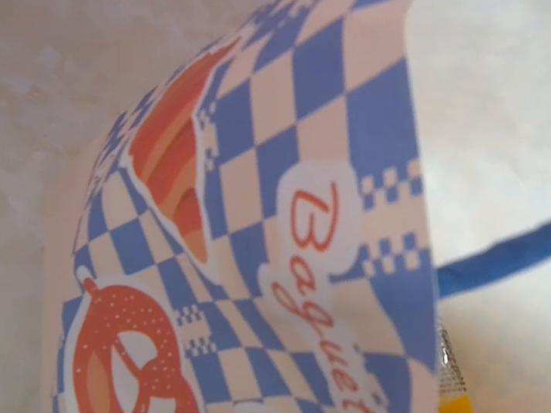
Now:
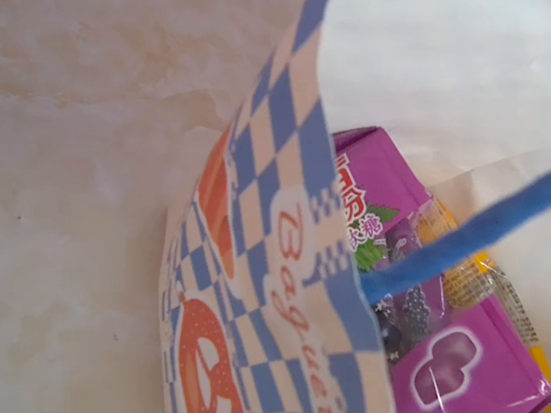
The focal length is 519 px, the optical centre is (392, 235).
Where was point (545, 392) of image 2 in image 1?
moved
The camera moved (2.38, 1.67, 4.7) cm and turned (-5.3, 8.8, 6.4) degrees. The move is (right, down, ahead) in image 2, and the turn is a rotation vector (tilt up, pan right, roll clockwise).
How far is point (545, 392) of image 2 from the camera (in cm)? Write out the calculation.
In image 1: it moved, so can't triangulate
Depth ≈ 22.9 cm
